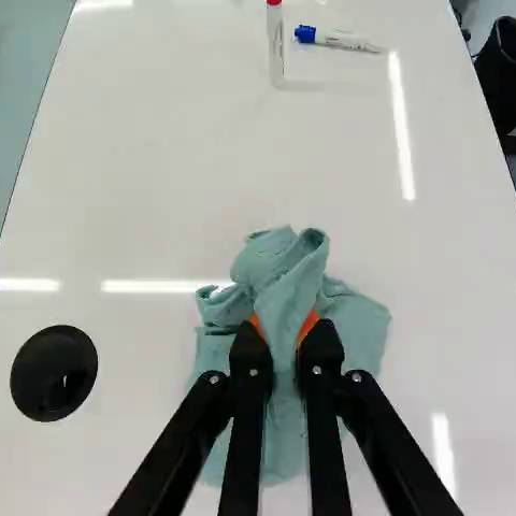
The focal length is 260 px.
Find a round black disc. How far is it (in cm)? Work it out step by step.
Position in the image: (54, 374)
Edges: (53, 326), (53, 420)
Apparent span = 420 - 326 = 94 px
Physical span ≈ 9.0 cm
Depth = focal length * physical span / apparent span = 260 * 9.0 / 94 = 24.9 cm
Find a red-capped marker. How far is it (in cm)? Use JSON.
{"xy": [275, 45], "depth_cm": 29.0}
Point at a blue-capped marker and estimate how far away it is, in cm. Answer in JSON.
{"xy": [335, 41], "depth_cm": 35.0}
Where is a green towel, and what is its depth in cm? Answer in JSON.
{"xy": [284, 284], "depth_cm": 13.1}
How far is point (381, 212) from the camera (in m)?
0.29
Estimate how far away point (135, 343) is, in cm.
25.5
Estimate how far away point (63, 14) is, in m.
1.46
